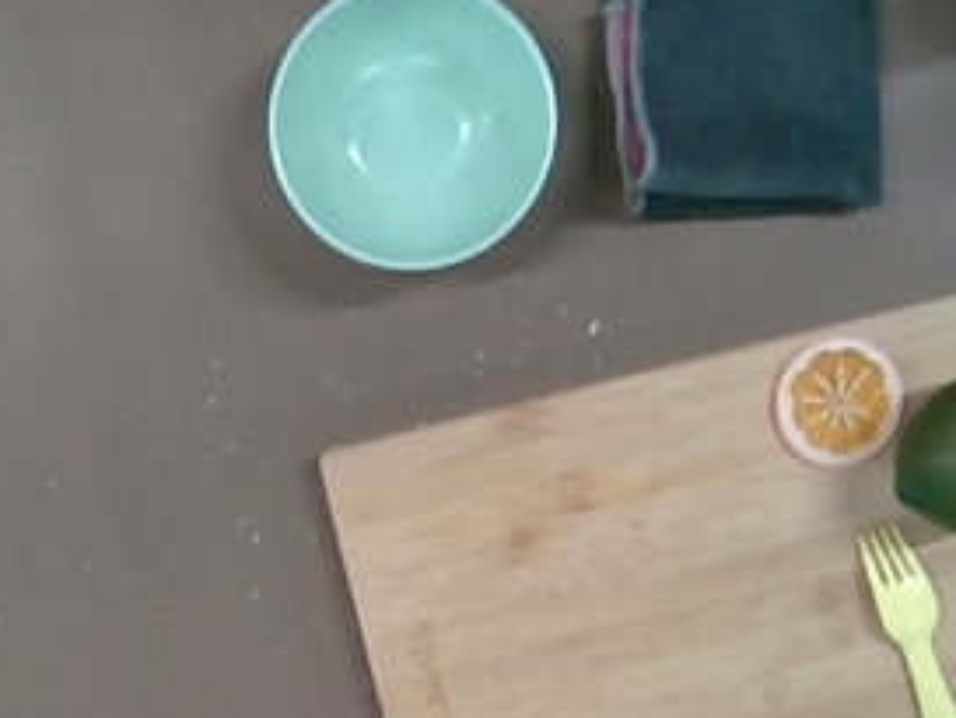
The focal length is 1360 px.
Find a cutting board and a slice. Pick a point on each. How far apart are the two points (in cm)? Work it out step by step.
Cutting board: at (642, 681), depth ≈ 63.0 cm
Slice: at (835, 401), depth ≈ 60.4 cm
Offset in the image plane ≈ 15.1 cm
Depth offset = 63.0 − 60.4 = 2.6 cm
Total distance = √(offset in the image plane² + depth offset²) = √(15.1² + 2.6²) = 15.3 cm
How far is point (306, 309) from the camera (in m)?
0.630
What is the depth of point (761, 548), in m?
0.618
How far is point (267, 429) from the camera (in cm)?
63.8
